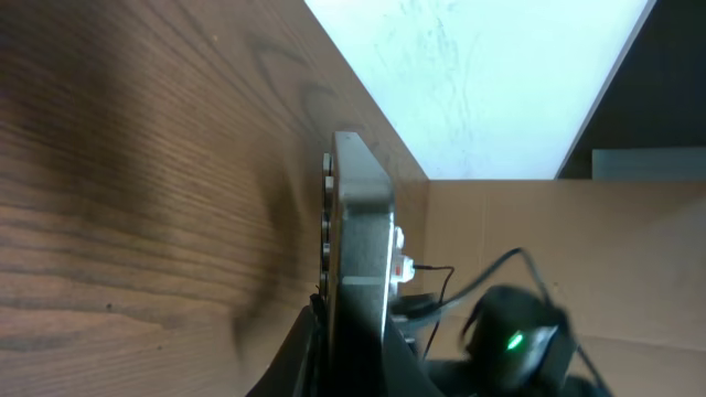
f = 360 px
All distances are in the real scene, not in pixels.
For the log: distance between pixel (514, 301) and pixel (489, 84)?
Looks like 38.0 centimetres.
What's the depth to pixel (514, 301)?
Depth: 28.3 centimetres.
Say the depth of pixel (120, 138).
Its depth is about 21.7 centimetres.
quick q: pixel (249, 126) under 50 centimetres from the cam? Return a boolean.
True
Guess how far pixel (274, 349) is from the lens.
Depth: 37.5 centimetres.
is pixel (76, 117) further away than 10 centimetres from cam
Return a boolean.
True
